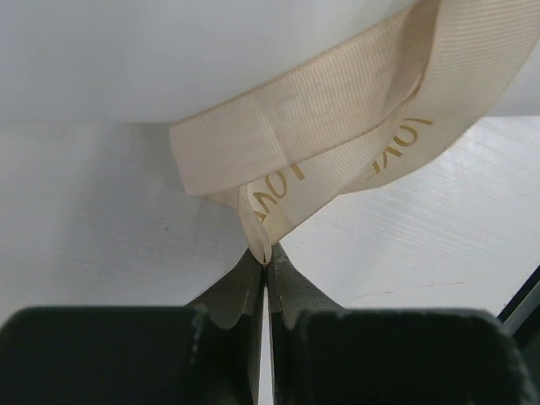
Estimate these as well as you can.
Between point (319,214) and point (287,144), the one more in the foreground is point (287,144).
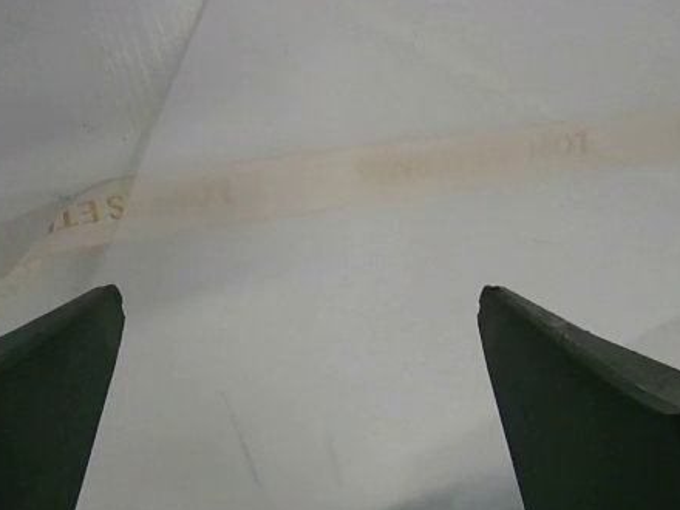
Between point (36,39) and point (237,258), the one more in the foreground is point (36,39).
